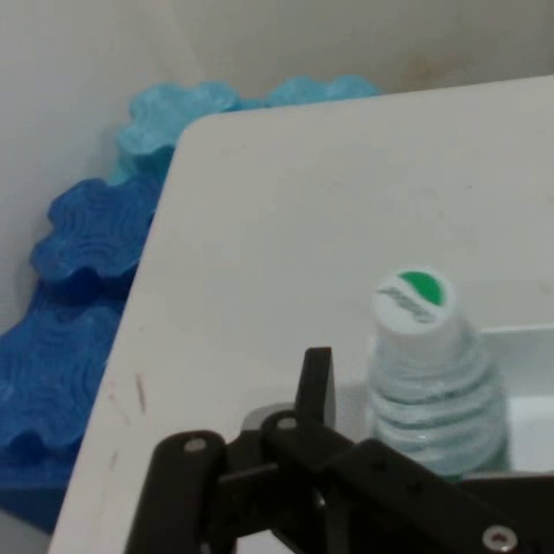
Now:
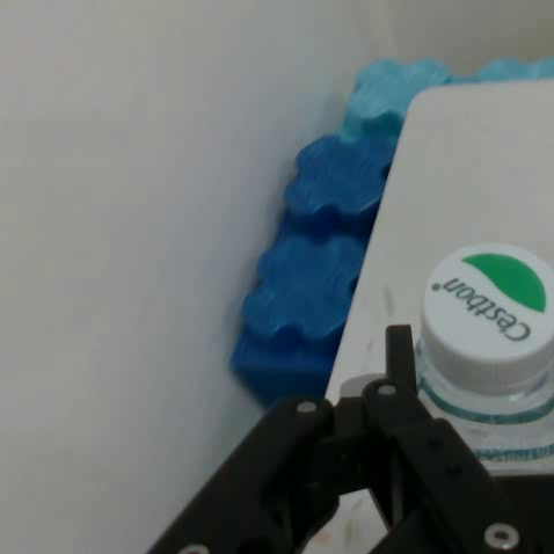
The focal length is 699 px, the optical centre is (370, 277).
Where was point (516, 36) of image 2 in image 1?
[329, 50]
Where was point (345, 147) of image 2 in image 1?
[110, 192]
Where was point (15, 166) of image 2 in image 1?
out of view
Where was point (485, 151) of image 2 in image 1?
[263, 191]
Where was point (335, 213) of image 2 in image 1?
[94, 277]
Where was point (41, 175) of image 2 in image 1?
out of view
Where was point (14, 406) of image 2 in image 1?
out of view
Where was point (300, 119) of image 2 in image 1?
[61, 161]
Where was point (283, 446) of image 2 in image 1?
on the gripper
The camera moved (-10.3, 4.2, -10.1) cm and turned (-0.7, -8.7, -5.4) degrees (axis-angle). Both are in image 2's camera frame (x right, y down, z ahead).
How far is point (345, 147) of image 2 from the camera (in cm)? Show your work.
In image 1: (110, 192)
Lens distortion: small
With the camera's turn undone = (110, 192) rotated by (0.7, 8.7, 5.4) degrees = (234, 169)
Parallax in x = 234 − 345 = -111 px
Pixels from centre = 234 − 370 = -136 px
Depth = (focal length × move right − pixels from centre × move ahead) ÷ parallax = (699 × (-10.3) − (-136) × (-10.1)) ÷ (-111) = (-7199.7 − 1373.6) ÷ (-111) = -8573.3 ÷ (-111) = 77.2 cm
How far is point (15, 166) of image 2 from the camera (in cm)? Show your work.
In image 1: out of view, so can't triangulate
Depth by eye ≈ 45.5 cm
